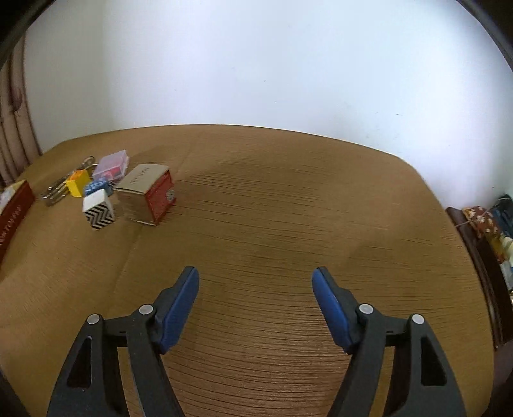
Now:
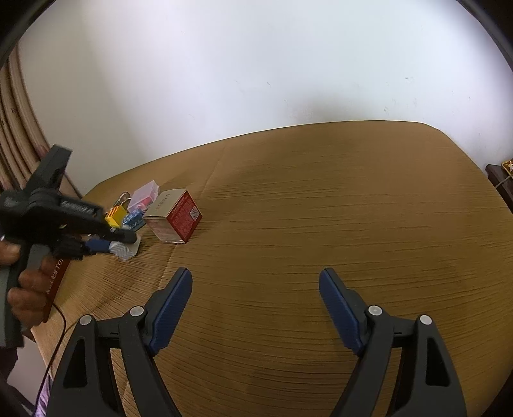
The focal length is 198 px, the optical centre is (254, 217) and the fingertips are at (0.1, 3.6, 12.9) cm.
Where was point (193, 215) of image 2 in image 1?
[169, 196]
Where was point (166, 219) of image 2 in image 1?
[143, 195]
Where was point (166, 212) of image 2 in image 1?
[145, 188]
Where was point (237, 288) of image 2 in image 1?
[214, 283]
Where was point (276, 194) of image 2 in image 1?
[258, 193]
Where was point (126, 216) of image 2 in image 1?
[90, 183]
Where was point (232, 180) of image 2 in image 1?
[211, 168]
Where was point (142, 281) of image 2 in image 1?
[103, 261]
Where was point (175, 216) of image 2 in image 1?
[152, 195]
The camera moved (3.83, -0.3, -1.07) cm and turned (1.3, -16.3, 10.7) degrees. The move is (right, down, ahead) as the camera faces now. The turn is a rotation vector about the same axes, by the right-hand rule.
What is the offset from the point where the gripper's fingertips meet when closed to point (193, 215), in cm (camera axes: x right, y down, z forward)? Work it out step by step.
In image 1: (169, 196)
Lens distortion: too large to triangulate
Depth ≈ 23.8 cm
Right of the camera ≈ -7.6 cm
Down from the camera ≈ -0.3 cm
From the fingertips = (right, down, depth) - fingertips = (-7.6, -0.3, 23.8) - (0.1, 3.6, 12.9) = (-7.7, -3.9, 10.9) cm
Between the fingers? no
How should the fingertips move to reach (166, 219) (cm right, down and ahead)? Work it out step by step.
In image 1: (143, 195)
Lens distortion: too large to triangulate
Depth ≈ 19.8 cm
Right of the camera ≈ -9.6 cm
Down from the camera ≈ 0.2 cm
From the fingertips = (right, down, depth) - fingertips = (-9.6, 0.2, 19.8) - (0.1, 3.6, 12.9) = (-9.7, -3.4, 6.9) cm
Between the fingers? no
